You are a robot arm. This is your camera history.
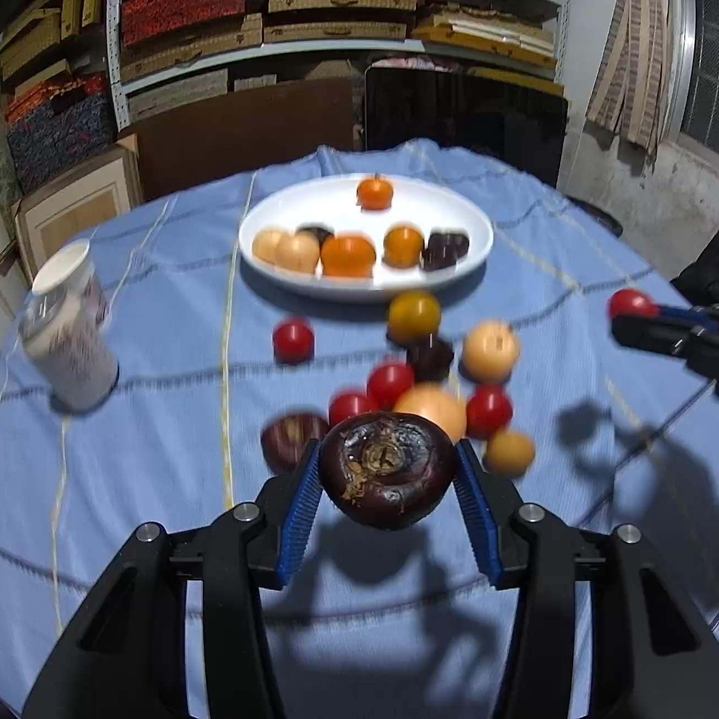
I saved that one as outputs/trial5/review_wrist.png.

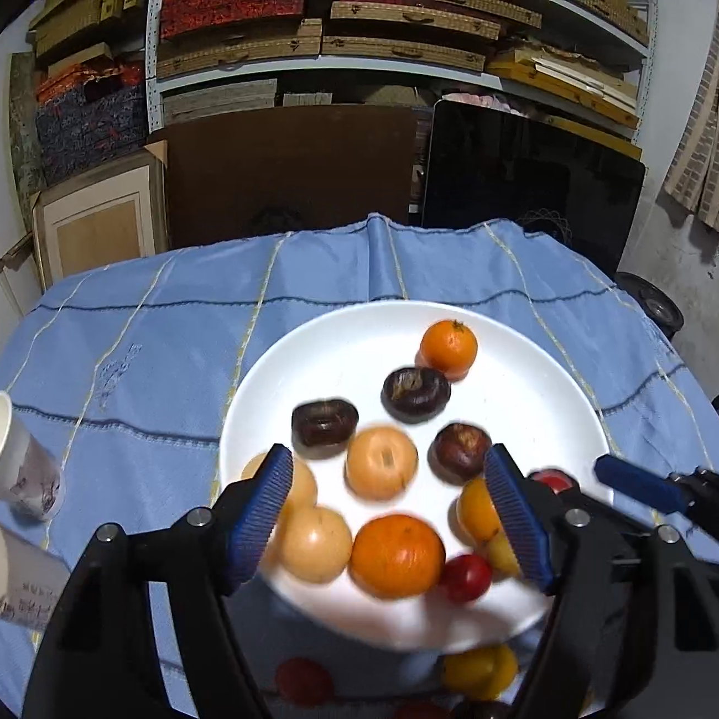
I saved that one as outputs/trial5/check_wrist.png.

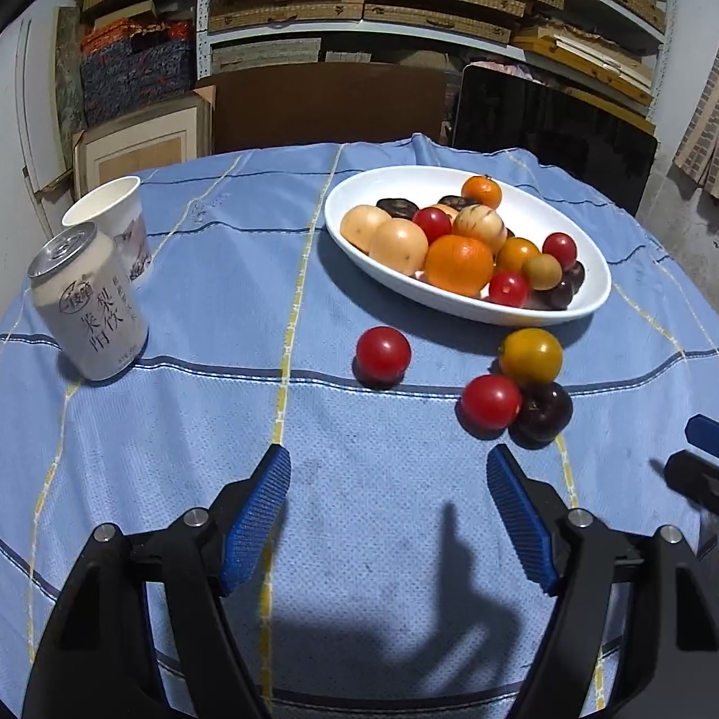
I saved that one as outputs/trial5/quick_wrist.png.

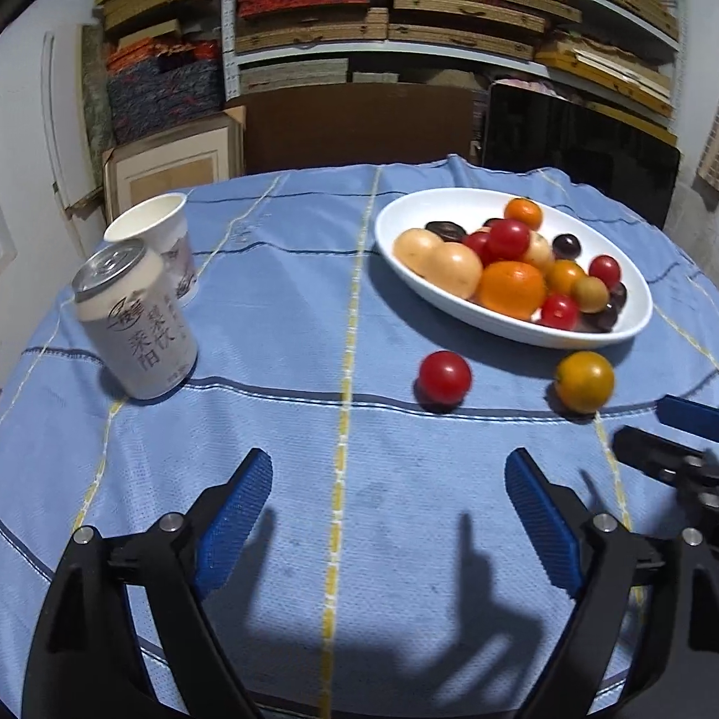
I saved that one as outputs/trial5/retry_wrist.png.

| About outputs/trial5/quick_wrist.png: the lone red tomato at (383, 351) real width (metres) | 0.029 |
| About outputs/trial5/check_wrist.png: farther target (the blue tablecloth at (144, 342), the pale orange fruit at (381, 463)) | blue tablecloth |
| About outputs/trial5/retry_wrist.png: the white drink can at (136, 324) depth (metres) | 0.145 |
